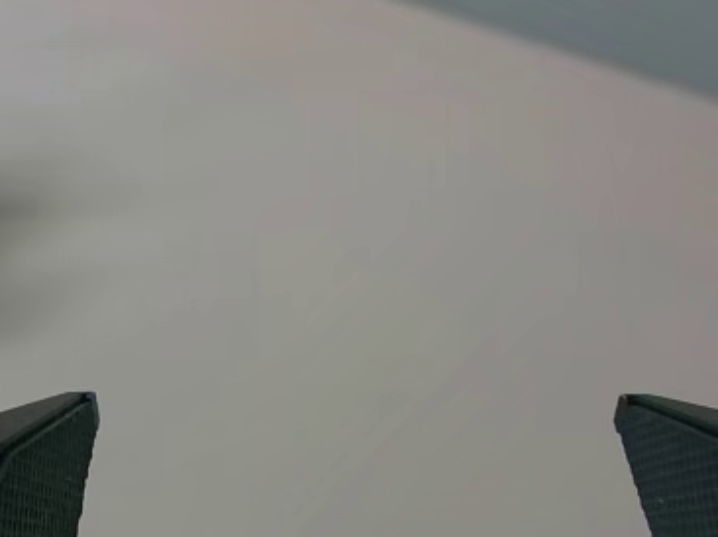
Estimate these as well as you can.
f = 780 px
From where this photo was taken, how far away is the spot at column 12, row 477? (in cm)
6.9

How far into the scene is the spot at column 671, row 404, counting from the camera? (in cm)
9.8

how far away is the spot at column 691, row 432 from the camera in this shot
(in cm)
8.9

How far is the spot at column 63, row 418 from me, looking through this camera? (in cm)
8.6

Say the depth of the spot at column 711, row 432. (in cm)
8.6

